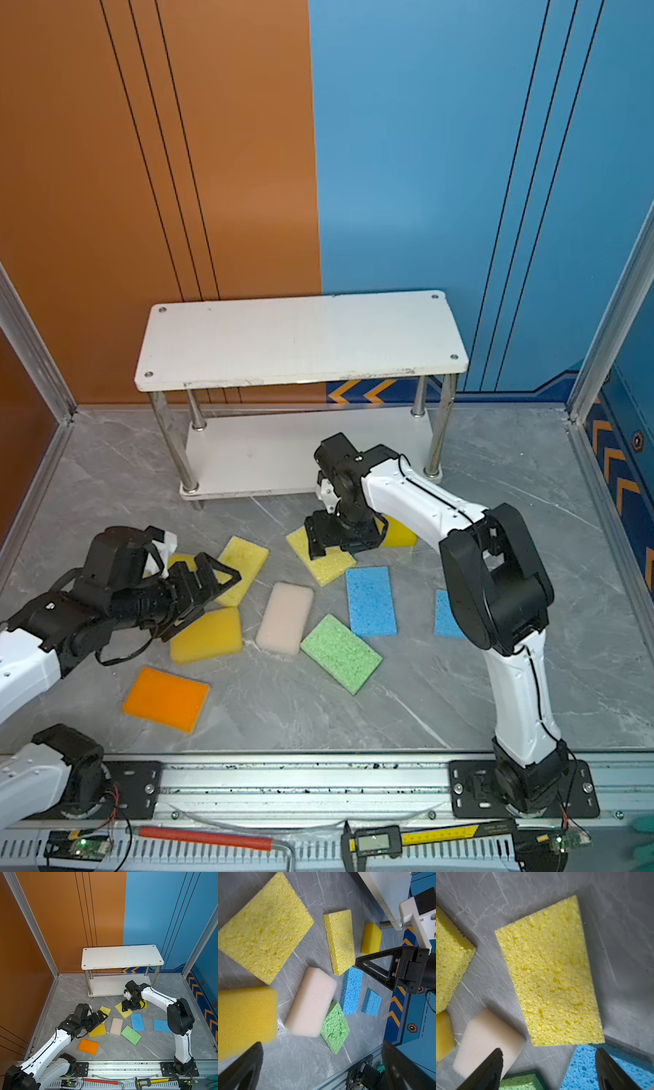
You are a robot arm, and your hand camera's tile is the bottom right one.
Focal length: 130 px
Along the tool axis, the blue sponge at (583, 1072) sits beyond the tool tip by 0.022 meters.
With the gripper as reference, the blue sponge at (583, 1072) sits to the right.
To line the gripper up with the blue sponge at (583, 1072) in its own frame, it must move 0.061 meters down.
